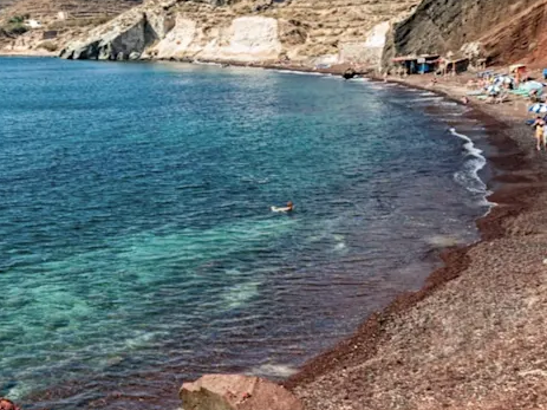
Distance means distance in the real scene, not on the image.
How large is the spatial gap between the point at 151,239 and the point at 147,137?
1023 inches

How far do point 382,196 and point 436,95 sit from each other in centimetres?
4709

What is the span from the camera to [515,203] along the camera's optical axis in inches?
1284

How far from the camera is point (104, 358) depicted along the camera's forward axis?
17.9 m

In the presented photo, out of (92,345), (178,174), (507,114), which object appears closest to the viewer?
(92,345)

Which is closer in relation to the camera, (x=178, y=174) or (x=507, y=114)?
(x=178, y=174)

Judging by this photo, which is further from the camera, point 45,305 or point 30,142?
point 30,142

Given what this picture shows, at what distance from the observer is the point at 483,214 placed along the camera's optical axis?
31373 mm

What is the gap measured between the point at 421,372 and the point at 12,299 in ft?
38.9

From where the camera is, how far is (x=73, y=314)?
2050 centimetres

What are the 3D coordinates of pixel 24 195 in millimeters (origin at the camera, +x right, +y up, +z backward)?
(-12048, 449, -34767)

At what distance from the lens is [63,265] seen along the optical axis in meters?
24.7

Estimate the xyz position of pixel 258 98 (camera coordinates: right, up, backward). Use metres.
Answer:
(-1.74, 11.61, -79.28)

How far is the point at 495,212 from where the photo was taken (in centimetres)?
3149

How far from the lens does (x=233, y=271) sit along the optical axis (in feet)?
80.0

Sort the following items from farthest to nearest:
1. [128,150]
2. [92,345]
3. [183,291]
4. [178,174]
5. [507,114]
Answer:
1. [507,114]
2. [128,150]
3. [178,174]
4. [183,291]
5. [92,345]

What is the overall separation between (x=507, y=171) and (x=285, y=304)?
21940 mm

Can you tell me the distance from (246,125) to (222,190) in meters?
23.1

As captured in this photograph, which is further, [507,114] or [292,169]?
[507,114]

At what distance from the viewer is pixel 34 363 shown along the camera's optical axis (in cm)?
1760

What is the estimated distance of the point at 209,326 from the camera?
19875mm

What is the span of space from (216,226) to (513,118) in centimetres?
3547

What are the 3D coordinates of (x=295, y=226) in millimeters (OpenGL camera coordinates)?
(833, -780, -29822)
